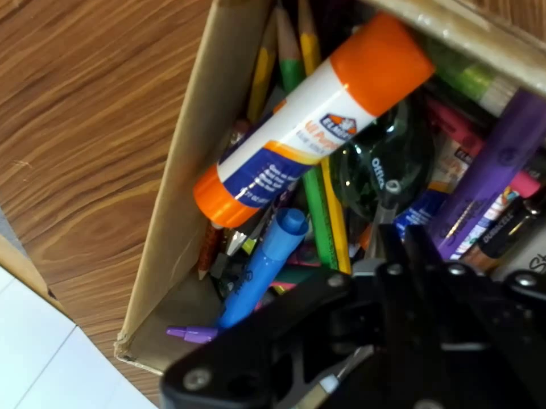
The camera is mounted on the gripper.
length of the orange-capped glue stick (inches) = 3.9
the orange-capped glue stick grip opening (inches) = 1.0
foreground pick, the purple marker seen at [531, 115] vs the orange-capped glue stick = orange-capped glue stick
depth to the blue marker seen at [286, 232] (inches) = 7.8
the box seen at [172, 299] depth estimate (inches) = 10.4
